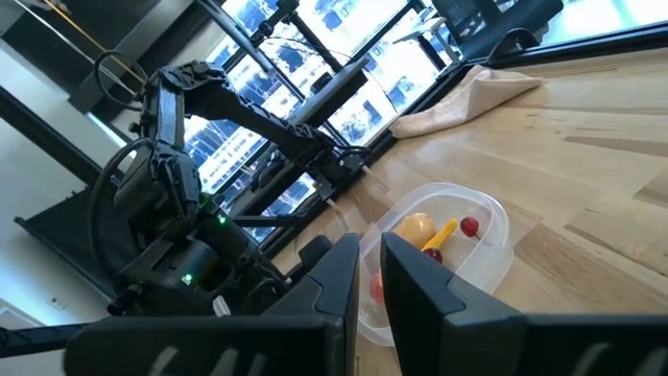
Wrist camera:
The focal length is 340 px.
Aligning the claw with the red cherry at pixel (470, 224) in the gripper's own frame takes 12.8 cm right and 10.3 cm down.
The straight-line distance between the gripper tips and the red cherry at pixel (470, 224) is 27.8 cm.
